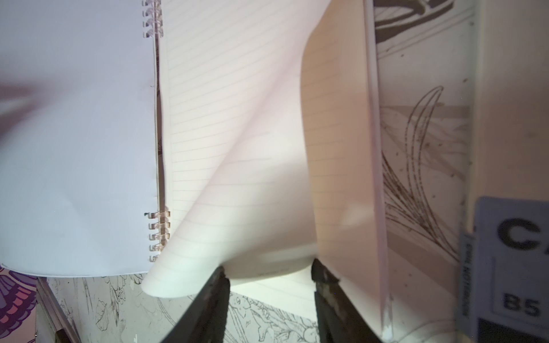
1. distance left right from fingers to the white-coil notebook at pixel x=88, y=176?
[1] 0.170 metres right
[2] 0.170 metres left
[2] 0.170 metres left
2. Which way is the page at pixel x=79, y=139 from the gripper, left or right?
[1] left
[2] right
[1] left
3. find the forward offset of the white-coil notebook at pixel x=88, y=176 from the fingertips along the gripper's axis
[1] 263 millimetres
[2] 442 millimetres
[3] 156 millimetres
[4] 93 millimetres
[4] 93 millimetres
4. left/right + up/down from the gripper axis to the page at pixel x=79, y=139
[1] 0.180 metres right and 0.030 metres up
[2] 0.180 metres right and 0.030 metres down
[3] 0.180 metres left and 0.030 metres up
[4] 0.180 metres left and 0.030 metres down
[3] 0.180 metres left and 0.030 metres up
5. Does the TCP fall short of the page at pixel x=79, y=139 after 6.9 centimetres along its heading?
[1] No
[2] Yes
[2] Yes
